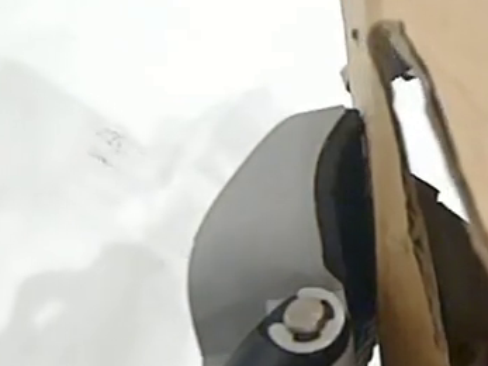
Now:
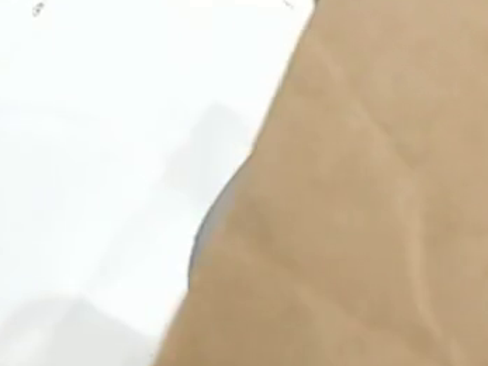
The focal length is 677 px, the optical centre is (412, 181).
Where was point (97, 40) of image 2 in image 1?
out of view
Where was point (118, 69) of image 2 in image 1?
out of view
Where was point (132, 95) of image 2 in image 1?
out of view
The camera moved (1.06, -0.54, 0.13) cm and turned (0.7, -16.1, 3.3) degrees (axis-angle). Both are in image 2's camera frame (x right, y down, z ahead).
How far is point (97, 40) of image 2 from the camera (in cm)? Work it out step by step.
Same point in image 1: out of view, so can't triangulate
Estimated depth ≈ 37.0 cm
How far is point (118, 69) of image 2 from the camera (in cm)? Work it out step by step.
Same point in image 1: out of view, so can't triangulate
Estimated depth ≈ 36.9 cm
